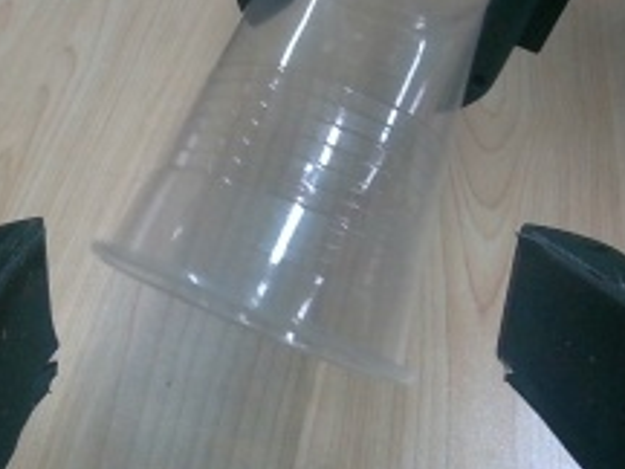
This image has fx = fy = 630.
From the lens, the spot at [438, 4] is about 128 mm away.
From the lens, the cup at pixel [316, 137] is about 110 mm away.
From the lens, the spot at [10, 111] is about 311 mm away.
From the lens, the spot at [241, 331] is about 227 mm away.
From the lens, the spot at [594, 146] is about 271 mm away.
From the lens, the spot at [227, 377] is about 217 mm away.
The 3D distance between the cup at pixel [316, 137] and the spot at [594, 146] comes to 196 mm.
